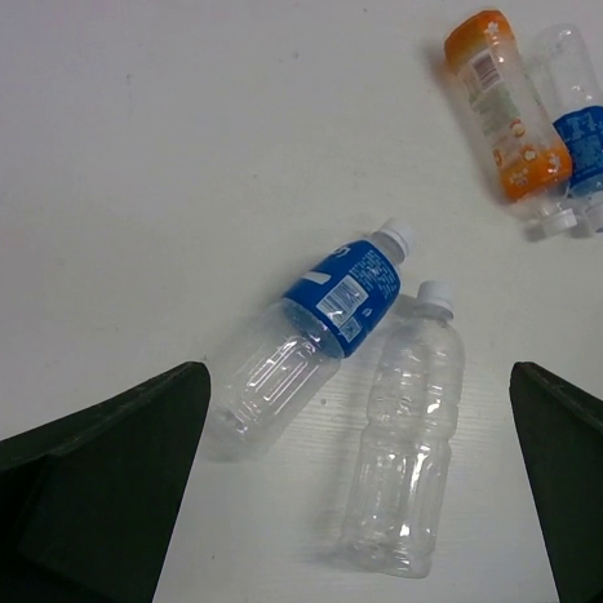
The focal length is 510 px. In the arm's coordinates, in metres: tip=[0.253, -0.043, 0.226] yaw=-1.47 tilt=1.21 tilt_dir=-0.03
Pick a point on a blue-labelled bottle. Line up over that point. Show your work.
Blue-labelled bottle: at (324, 316)
Going straight down, the gripper lands at: (262, 432)
Gap right in the image ≈ 0.027 m
Gap up in the image ≈ 0.069 m
Image right, in the arm's axes = (cos(yaw), sin(yaw)) = (cos(-1.47), sin(-1.47)) = (0.101, -0.995)
Image up, in the arm's axes = (-sin(yaw), cos(yaw)) = (0.995, 0.101)
Move = gap right × image right + gap up × image up = 0.027 × (0.101, -0.995) + 0.069 × (0.995, 0.101) = (0.071, -0.020) m
New position = tip + move = (0.253, -0.043) + (0.071, -0.020) = (0.324, -0.063) m
Distance to move = √(0.071² + (-0.020)²) = 0.074 m
Lined up already (within 0.02 m)? 0.074 ≥ 0.02, so no
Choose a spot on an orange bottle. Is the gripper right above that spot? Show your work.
Orange bottle: at (533, 162)
Going straight down, the gripper lands at: (262, 432)
Gap right in the image ≈ 0.214 m
Gap up in the image ≈ 0.236 m
Image right, in the arm's axes = (cos(yaw), sin(yaw)) = (cos(-1.47), sin(-1.47)) = (0.101, -0.995)
Image up, in the arm's axes = (-sin(yaw), cos(yaw)) = (0.995, 0.101)
Move = gap right × image right + gap up × image up = 0.214 × (0.101, -0.995) + 0.236 × (0.995, 0.101) = (0.256, -0.189) m
New position = tip + move = (0.253, -0.043) + (0.256, -0.189) = (0.509, -0.232) m
Distance to move = √(0.256² + (-0.189)²) = 0.318 m
Lined up (within 0.02 m)? 0.318 ≥ 0.02, so no
